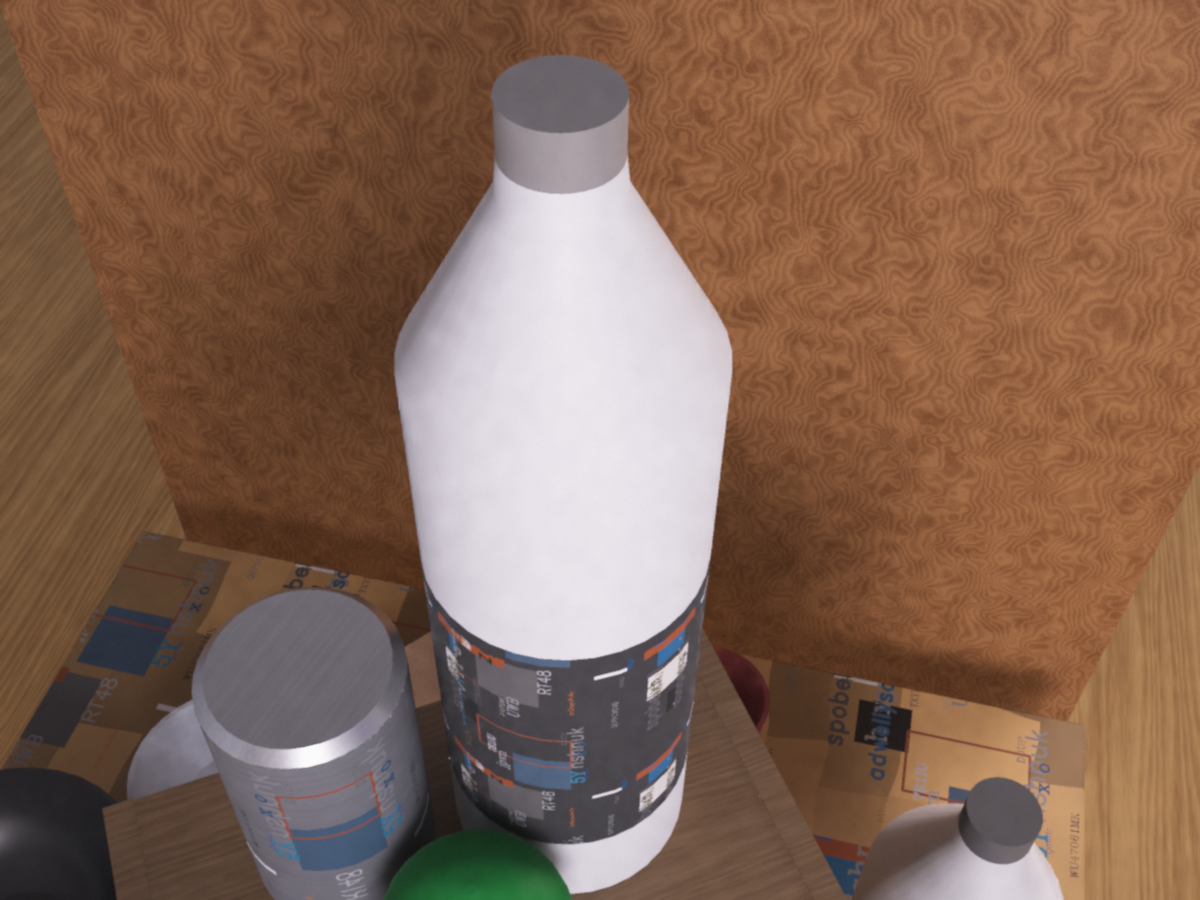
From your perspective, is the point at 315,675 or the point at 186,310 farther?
the point at 186,310

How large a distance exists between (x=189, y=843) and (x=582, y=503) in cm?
26.8

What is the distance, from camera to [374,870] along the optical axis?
461mm

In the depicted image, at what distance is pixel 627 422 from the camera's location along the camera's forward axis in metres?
0.32

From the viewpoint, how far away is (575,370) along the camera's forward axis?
0.32 meters

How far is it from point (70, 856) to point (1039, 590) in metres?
0.65

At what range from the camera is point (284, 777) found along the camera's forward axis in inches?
15.88

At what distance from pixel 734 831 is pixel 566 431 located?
0.827 ft

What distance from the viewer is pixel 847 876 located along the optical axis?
84.7 centimetres

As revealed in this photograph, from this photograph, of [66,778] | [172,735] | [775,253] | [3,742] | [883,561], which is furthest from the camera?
[3,742]

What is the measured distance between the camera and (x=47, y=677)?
1841 millimetres

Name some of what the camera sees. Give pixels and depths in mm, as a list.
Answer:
- bottle [565,483]: 325 mm

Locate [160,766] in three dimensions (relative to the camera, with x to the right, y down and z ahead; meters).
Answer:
(-0.282, 0.203, 0.870)

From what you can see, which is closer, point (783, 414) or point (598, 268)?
point (598, 268)

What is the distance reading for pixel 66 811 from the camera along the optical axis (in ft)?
2.74

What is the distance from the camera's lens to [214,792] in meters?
0.52

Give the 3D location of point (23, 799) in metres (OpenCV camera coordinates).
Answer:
(-0.354, 0.215, 0.833)
